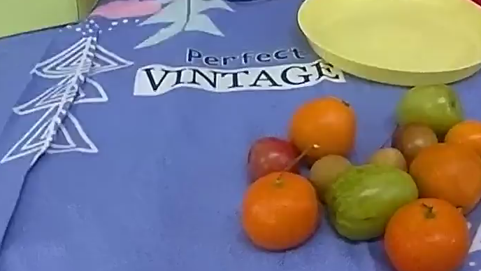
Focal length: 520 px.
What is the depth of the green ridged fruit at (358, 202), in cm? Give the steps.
Real size ≈ 4.7 cm
Endpoints: (329, 219), (409, 174)
Size in the image = √((409 - 329)² + (219 - 174)²) = 92 px
Depth = focal length × real size / size in the image = 520 × 4.7 / 92 = 26.6 cm
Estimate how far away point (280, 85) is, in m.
0.408
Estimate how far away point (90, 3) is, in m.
0.550
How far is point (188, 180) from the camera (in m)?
0.317
